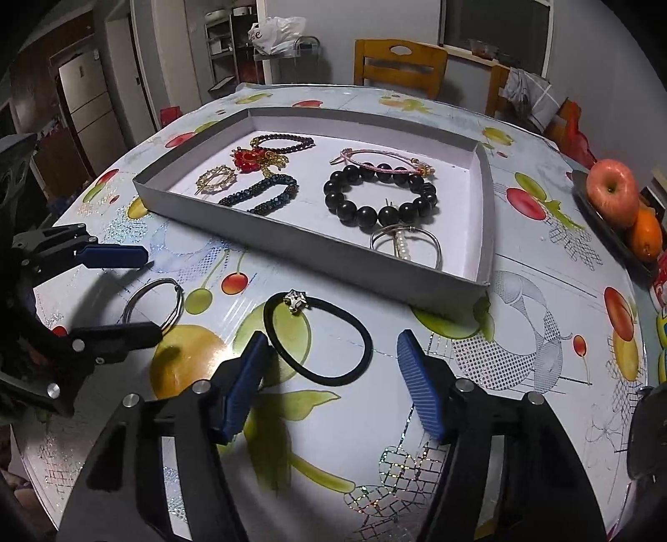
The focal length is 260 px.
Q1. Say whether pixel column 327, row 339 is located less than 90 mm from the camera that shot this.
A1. no

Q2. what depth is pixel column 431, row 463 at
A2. approx. 87 mm

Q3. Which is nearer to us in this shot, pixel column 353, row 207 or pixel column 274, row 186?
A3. pixel column 353, row 207

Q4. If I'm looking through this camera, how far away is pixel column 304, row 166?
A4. approx. 232 mm

